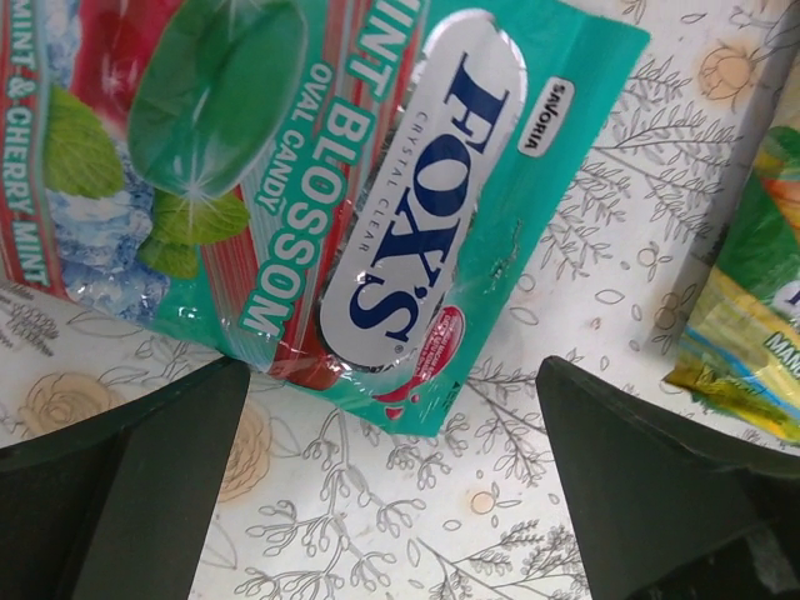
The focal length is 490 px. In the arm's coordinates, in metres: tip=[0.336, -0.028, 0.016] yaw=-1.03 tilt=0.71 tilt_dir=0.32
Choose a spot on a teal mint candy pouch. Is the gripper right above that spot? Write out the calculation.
Teal mint candy pouch: at (309, 188)
Spot straight below the gripper: (390, 367)
Gap right in the picture ≈ -0.024 m
Gap up in the picture ≈ 0.052 m
Picture right, in the arm's axes = (cos(yaw), sin(yaw)) = (cos(-1.03), sin(-1.03)) = (0.515, -0.857)
Picture up, in the arm's axes = (-sin(yaw), cos(yaw)) = (0.857, 0.515)
Move = gap right * picture right + gap up * picture up = -0.024 * (0.515, -0.857) + 0.052 * (0.857, 0.515) = (0.032, 0.047) m
Target = tip + move = (0.336, -0.028) + (0.032, 0.047) = (0.368, 0.019) m
Length of the move = sqrt(0.032^2 + 0.047^2) = 0.057 m
Lined up (within 0.02 m)? 0.057 >= 0.02, so no
